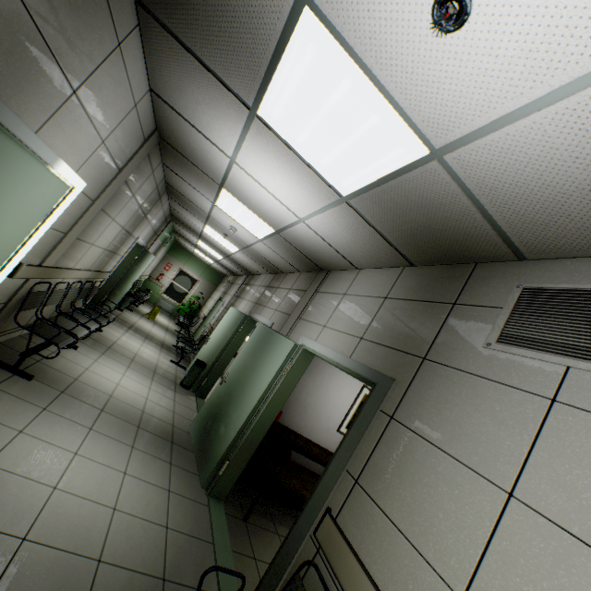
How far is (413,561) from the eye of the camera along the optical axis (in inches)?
58.4

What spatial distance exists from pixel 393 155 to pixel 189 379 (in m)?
6.13

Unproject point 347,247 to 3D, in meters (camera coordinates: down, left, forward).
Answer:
(-0.56, -0.61, 3.46)

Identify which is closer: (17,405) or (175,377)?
(17,405)

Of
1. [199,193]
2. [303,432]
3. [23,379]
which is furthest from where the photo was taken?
[199,193]

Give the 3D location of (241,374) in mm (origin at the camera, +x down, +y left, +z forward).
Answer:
(1190, 814, 4453)

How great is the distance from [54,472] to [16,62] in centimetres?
294

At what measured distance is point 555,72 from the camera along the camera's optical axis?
1074mm

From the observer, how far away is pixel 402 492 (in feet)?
5.67

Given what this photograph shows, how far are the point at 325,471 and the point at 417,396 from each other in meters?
0.93

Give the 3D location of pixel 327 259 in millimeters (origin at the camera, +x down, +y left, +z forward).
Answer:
(-517, -451, 4188)

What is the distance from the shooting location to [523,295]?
1.86 metres

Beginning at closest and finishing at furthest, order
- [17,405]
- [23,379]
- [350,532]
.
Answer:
[350,532], [17,405], [23,379]

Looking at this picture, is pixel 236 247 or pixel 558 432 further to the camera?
pixel 236 247

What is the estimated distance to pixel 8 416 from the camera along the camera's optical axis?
9.04 feet

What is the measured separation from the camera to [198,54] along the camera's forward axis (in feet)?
6.84

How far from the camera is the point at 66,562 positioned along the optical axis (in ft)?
6.33

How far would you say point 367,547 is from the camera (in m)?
1.70

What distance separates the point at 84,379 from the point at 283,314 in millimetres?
3061

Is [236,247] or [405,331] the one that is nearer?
[405,331]

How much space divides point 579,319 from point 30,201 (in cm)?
386

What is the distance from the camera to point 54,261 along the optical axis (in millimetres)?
3561

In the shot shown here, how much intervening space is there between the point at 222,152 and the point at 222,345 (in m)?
4.55
